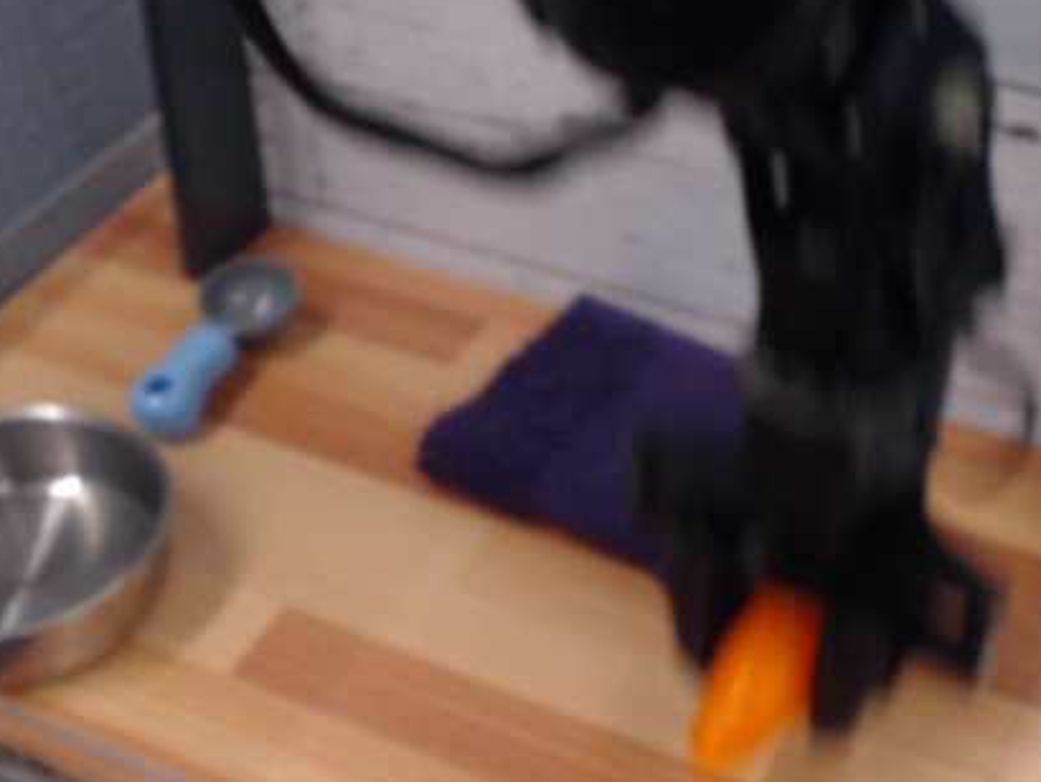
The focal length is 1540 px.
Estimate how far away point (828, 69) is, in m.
0.268
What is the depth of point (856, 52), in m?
0.266
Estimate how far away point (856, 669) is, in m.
0.373
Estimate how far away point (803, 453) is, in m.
0.351
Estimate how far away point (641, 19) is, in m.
0.231
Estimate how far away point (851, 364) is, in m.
0.327
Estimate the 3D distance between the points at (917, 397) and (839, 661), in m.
0.066
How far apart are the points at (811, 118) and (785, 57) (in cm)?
1.5
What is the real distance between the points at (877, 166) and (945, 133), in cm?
1.4
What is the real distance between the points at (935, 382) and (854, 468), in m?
0.035
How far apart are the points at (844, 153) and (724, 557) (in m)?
0.142
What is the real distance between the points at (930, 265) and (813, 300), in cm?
2.7
